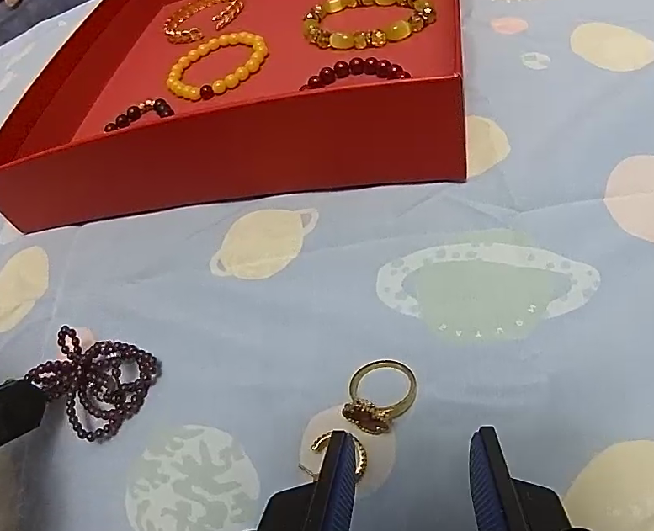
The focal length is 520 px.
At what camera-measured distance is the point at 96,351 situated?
0.19 m

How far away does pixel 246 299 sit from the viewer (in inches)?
7.53

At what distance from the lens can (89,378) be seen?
0.18 m

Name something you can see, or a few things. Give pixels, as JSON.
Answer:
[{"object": "bracelet", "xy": [104, 380]}, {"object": "ring", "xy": [381, 391]}]

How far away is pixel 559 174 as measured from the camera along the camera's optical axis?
0.18 meters

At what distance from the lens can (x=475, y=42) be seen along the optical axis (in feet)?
0.80

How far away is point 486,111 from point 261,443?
0.528 feet

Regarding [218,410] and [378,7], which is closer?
[218,410]

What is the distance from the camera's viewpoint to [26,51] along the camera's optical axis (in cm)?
47.0

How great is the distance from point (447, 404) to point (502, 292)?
0.04 metres

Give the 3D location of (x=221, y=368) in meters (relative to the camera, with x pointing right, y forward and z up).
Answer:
(-0.037, 0.178, -0.035)

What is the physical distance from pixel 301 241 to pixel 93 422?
107 mm

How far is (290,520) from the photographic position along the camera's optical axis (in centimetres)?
8.9

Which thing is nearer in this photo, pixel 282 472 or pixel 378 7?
pixel 282 472

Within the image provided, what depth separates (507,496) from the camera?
0.281 feet

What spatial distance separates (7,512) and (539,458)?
0.21 meters

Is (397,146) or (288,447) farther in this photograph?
(397,146)

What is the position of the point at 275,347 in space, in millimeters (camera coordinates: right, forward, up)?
(-18, 176, -28)
